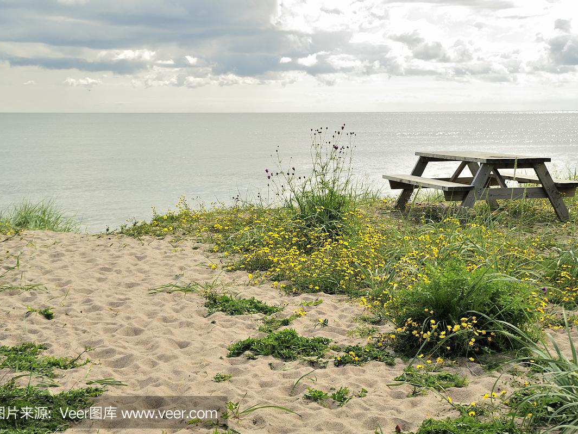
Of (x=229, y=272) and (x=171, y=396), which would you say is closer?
(x=171, y=396)

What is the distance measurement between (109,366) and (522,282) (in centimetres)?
304

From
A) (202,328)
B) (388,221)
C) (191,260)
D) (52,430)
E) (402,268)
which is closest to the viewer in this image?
(52,430)

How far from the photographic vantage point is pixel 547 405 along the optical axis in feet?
7.23

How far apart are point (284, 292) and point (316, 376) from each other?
1668 millimetres

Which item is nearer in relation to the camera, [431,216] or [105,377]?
[105,377]

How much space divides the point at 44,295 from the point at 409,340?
11.6 ft

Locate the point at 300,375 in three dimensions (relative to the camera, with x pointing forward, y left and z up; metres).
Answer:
(2.82, -0.08, -1.07)

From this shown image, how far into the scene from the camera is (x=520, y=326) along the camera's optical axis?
2.98 meters

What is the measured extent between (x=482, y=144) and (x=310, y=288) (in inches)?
1371

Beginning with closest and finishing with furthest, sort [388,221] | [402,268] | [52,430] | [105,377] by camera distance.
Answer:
[52,430], [105,377], [402,268], [388,221]

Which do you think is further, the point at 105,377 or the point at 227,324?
the point at 227,324

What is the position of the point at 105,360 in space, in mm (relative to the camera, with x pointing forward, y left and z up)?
(3052, 1317, -1030)

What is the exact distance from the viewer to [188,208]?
8.47m

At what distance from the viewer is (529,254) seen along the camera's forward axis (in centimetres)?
434

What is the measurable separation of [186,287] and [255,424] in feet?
7.77

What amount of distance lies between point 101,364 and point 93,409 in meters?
0.61

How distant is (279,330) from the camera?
3519 mm

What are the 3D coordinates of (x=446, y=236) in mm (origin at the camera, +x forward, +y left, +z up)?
(4508, -1721, -217)

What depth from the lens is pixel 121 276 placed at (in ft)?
16.2

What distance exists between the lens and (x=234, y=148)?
110 feet

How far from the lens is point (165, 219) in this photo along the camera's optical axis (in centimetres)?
767

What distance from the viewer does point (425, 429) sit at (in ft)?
6.93
